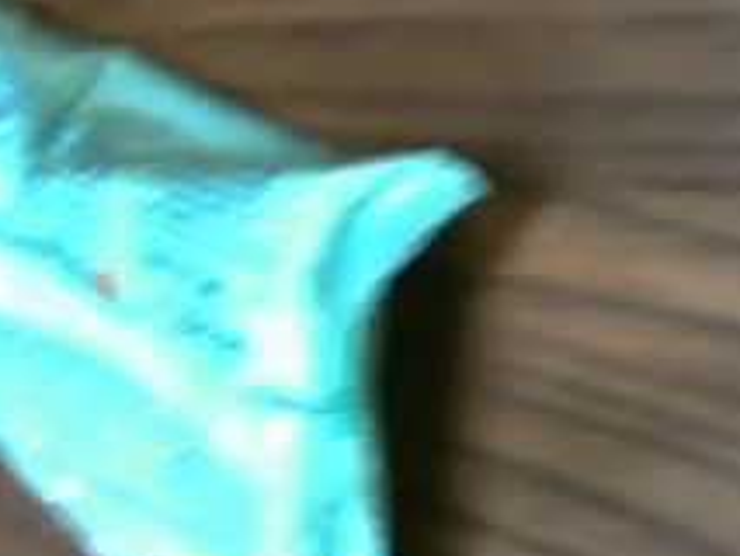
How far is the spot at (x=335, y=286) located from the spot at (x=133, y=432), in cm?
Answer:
Estimated: 4.3 cm.
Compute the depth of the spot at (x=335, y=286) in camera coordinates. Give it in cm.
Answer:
It's 13.0 cm away.
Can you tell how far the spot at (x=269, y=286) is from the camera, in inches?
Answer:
It's about 5.2 in away.
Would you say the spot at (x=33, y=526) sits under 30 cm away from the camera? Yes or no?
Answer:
yes
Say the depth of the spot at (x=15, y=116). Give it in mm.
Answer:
Roughly 166 mm.
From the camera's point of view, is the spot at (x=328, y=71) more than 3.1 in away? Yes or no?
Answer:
yes
